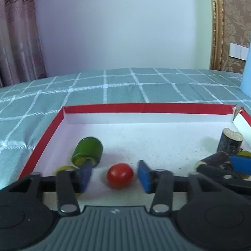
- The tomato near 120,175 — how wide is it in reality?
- Roughly 2.9 cm.
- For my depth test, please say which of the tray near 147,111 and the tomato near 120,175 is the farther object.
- The tray, it's more distant.
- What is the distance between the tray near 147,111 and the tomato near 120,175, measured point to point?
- Looks like 12.7 cm.
